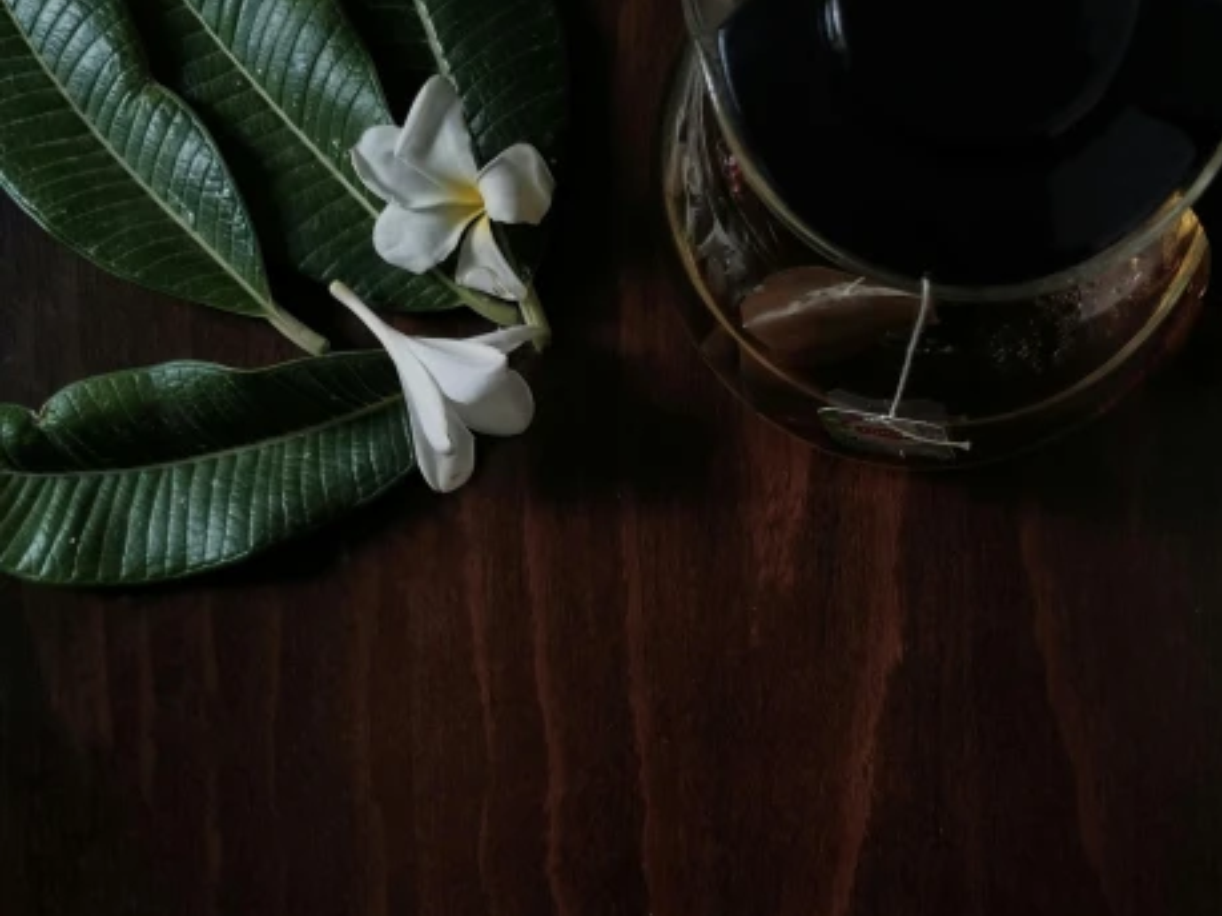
Prompt: Give me the direct distance from the teapot lid near [978, 14] to the tea bag string near [914, 339]. Measure in cm. Number only.
Response: 9.6

